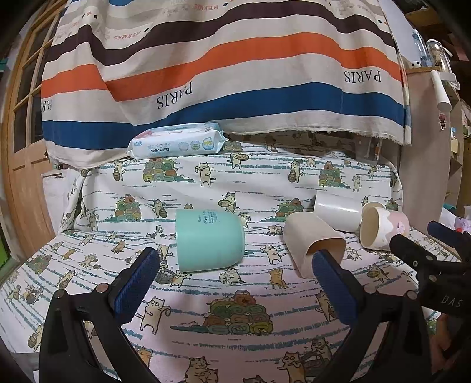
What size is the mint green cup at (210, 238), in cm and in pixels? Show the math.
Actual size ≈ 8.6 cm
Edges: (176, 241), (244, 237)
Size in the image = √((244 − 176)² + (241 − 237)²) = 68 px
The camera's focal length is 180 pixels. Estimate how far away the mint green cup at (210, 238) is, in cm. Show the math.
Distance from the camera = focal length × actual size ÷ size in the image = 180 × 8.6 ÷ 68 = 22.8 cm
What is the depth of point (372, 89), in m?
0.291
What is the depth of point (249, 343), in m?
0.136
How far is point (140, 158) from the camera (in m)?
0.345
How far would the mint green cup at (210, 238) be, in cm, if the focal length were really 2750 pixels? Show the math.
Distance from the camera = focal length × actual size ÷ size in the image = 2750 × 8.6 ÷ 68 = 347.8 cm
